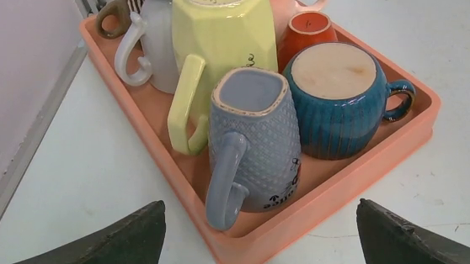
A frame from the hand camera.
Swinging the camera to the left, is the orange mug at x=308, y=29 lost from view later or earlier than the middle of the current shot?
Earlier
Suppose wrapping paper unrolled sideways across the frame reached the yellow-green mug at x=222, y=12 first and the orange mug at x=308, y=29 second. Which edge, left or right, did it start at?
Left
